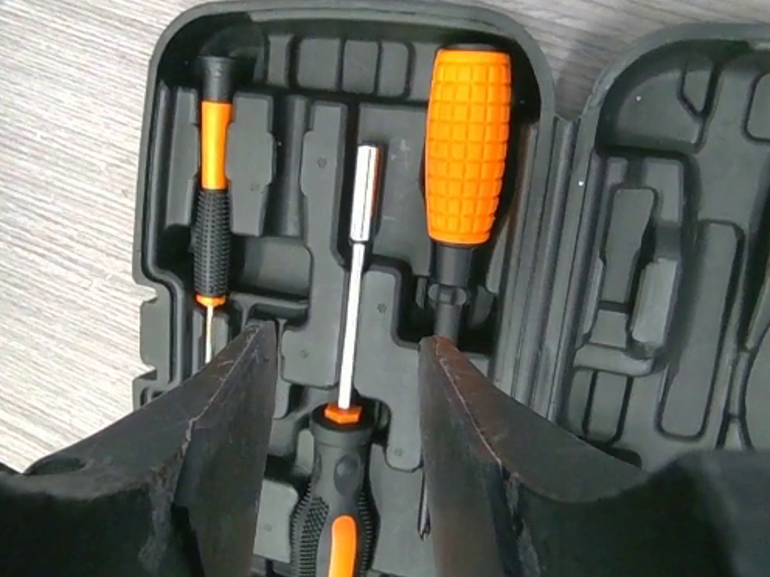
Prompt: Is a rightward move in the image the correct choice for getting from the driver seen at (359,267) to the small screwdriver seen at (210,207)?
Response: no

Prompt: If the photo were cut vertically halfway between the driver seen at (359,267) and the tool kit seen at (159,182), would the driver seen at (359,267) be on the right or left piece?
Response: right

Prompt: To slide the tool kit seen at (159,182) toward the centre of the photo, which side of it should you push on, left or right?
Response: left

